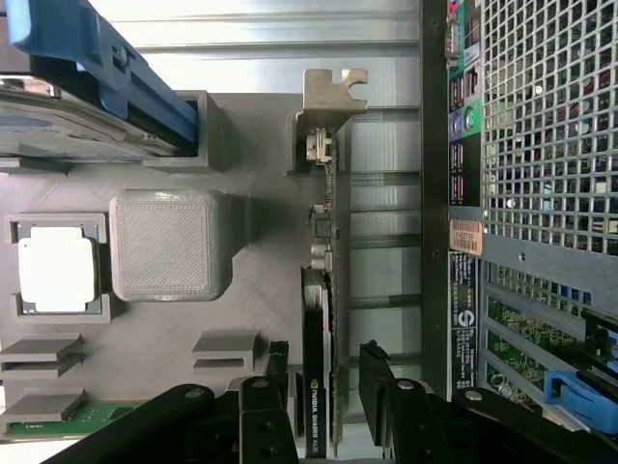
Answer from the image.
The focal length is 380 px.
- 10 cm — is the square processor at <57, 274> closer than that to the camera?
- no
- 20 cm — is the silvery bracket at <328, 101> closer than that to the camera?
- yes
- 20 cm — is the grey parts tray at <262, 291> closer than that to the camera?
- no
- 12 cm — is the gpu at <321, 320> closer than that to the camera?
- no
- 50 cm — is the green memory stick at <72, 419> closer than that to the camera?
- yes
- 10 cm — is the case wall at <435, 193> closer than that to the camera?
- no
